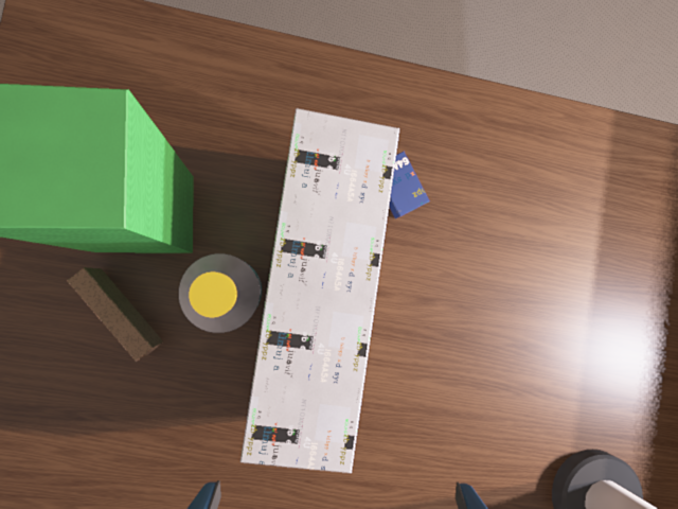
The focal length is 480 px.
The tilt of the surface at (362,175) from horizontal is 0°.
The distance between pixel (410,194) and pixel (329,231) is 0.167 m.
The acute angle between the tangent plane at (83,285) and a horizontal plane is 0°.
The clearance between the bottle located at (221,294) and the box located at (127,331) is 0.048 m.
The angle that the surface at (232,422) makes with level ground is 0°.
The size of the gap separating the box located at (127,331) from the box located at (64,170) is 0.015 m.
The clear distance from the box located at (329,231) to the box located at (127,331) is 0.088 m.
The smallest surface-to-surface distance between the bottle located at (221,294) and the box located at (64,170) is 0.021 m.
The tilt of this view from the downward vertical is 9°.
